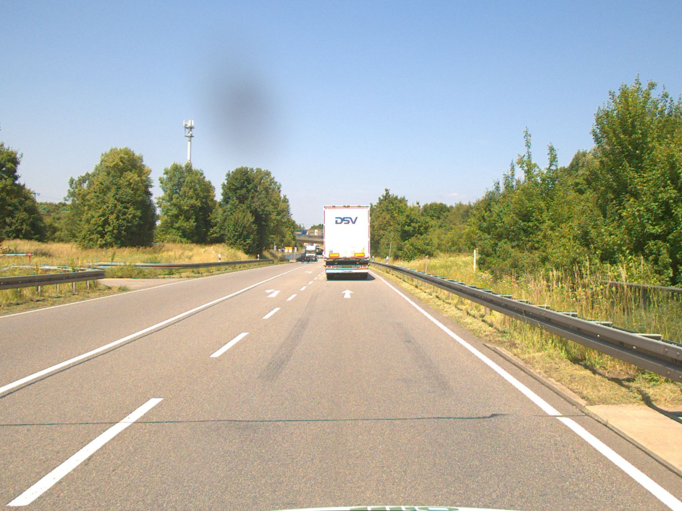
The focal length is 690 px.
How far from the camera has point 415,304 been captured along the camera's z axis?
66.2 ft

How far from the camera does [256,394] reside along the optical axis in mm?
7539

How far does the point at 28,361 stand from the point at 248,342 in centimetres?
347

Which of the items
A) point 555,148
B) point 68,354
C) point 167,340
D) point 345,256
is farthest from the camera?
point 345,256

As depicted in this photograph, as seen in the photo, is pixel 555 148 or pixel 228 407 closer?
pixel 228 407

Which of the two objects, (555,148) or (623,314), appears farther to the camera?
(555,148)

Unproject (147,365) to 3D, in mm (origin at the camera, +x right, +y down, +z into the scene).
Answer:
(-2614, 1420, 9415)

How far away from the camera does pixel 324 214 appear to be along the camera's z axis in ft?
123

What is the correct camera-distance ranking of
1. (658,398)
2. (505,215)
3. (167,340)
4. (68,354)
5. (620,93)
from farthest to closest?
1. (505,215)
2. (620,93)
3. (167,340)
4. (68,354)
5. (658,398)

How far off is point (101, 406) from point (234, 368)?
2.39 m

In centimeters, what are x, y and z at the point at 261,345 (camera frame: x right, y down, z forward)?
(-130, 140, 1132)

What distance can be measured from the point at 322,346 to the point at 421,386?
11.4 feet

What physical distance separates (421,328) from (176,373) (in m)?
6.46

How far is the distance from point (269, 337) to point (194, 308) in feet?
22.8

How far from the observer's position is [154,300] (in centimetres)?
2160

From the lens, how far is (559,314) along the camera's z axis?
9.14m

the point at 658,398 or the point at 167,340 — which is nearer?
the point at 658,398

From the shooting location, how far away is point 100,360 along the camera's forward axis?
968 cm

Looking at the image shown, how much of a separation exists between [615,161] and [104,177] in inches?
2531

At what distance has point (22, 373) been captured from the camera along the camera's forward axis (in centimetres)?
865

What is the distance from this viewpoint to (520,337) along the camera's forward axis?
11.0m

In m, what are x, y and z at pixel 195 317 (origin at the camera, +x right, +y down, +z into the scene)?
(-3.34, 1.37, 16.06)

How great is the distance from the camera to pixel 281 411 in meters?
6.67
